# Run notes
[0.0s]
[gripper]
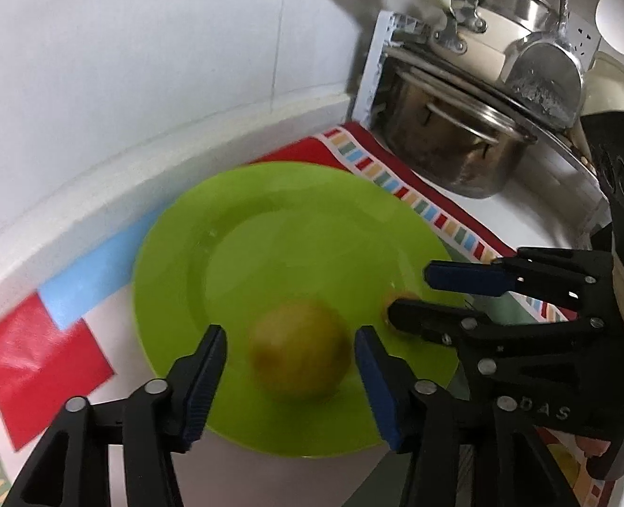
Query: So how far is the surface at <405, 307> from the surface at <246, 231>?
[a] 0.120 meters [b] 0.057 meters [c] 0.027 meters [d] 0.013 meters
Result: [a]
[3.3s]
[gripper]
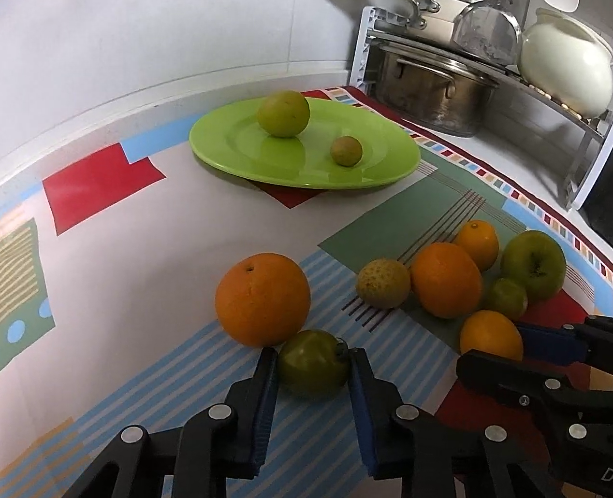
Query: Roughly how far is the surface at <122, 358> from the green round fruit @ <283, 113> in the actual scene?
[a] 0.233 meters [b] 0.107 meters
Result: [a]
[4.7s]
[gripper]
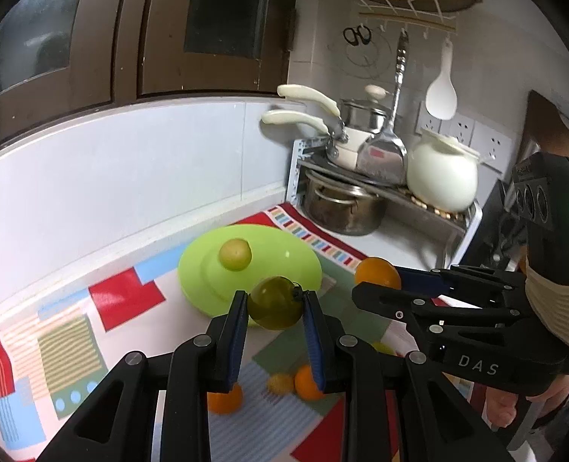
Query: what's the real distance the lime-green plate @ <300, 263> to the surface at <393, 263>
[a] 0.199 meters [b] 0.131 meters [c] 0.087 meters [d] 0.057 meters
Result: [a]
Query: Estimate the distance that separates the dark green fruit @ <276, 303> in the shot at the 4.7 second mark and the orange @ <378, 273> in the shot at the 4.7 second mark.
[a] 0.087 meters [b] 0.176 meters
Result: [a]
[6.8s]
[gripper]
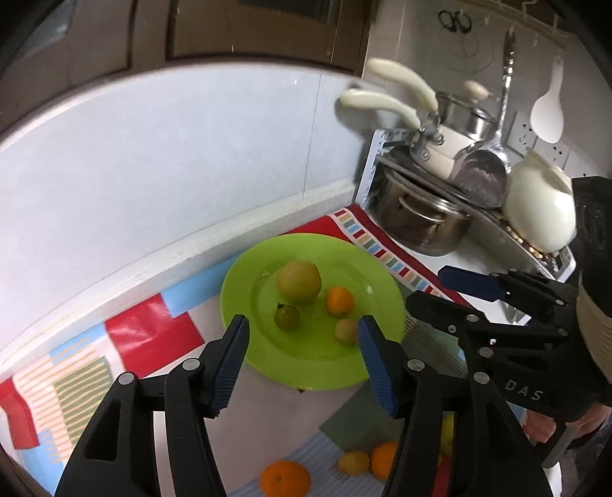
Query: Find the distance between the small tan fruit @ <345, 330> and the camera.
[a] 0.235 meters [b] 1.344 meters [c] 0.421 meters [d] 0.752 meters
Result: [a]
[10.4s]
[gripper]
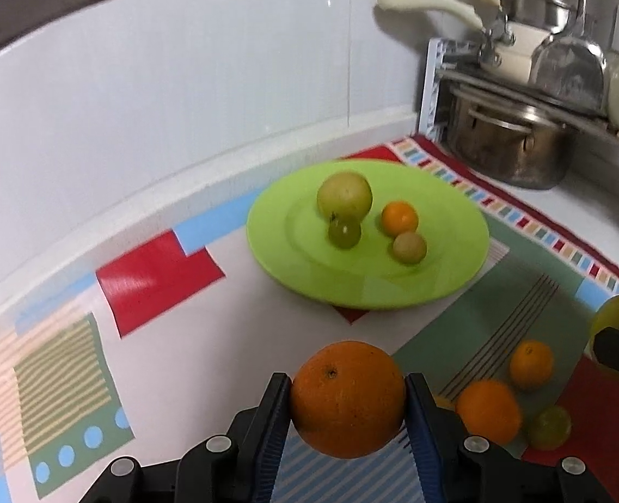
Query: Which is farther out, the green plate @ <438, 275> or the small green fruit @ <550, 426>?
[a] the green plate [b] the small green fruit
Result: [a]
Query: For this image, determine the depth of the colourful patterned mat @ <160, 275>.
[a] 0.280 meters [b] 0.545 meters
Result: [a]
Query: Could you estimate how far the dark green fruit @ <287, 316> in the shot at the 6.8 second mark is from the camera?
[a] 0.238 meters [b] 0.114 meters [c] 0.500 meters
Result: [a]
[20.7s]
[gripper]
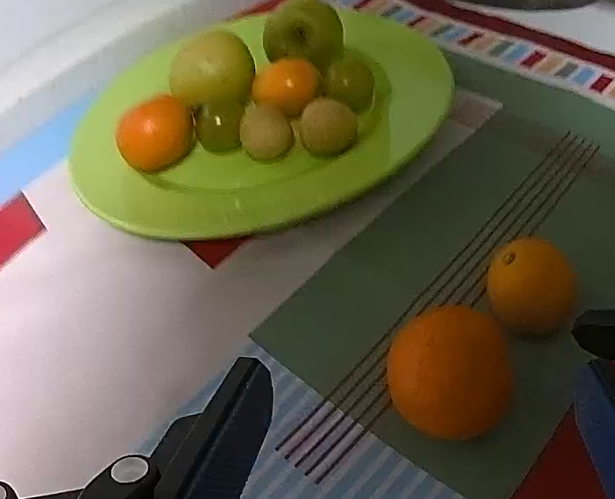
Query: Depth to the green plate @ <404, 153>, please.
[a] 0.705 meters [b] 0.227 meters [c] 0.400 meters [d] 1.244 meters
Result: [b]
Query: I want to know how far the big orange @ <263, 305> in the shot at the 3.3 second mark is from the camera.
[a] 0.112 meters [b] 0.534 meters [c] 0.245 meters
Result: [a]
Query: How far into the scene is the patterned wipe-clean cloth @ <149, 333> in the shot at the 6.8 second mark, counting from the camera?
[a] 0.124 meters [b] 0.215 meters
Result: [b]
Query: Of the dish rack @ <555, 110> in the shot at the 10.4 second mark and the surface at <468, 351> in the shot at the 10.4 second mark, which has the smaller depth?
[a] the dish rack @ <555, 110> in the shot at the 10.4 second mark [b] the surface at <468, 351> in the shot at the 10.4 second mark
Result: [b]
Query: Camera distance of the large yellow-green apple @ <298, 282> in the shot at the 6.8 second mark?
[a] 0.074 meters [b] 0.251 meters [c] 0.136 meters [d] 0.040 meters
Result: [b]
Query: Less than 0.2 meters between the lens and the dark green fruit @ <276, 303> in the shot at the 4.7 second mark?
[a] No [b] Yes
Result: [b]
